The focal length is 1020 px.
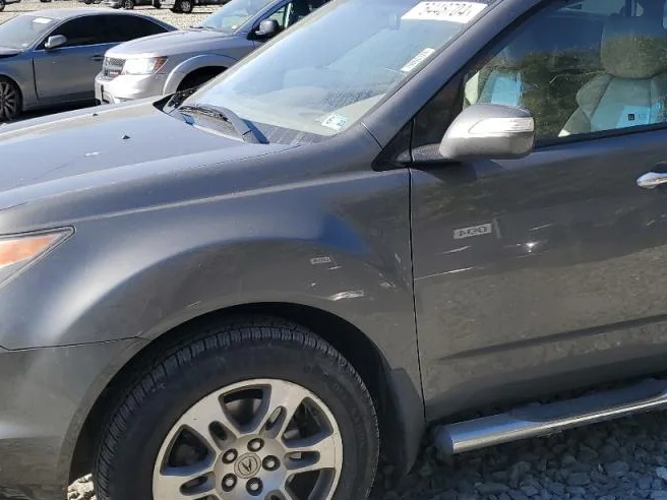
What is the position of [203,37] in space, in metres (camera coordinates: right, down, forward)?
(-1.56, -2.59, 12.60)

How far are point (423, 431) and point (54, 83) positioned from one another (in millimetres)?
12131

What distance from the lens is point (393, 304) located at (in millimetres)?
3163

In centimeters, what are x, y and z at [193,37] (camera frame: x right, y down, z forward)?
(-170, -262, 1274)

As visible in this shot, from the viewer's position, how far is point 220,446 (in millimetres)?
3077

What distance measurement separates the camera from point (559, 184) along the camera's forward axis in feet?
10.8

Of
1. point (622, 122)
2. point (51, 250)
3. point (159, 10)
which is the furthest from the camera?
point (159, 10)

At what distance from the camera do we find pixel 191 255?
9.71ft

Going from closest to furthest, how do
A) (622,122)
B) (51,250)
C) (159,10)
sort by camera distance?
(51,250) < (622,122) < (159,10)

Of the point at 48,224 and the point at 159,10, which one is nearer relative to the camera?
the point at 48,224

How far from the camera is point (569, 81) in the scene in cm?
346

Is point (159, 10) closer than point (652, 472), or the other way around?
point (652, 472)

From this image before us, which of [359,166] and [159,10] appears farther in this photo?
[159,10]

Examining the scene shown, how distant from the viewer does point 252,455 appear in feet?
10.2

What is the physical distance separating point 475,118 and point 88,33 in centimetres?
1242

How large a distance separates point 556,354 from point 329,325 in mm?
804

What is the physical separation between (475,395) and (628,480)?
0.81 meters

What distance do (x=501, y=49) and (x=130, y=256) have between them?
1.39 m

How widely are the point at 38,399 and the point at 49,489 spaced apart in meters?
0.30

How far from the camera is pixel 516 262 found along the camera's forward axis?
3273mm

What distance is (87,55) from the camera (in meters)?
14.5

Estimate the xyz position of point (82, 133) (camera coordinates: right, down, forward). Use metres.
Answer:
(-0.90, -0.42, 3.80)

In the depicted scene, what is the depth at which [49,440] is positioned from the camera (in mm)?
2962
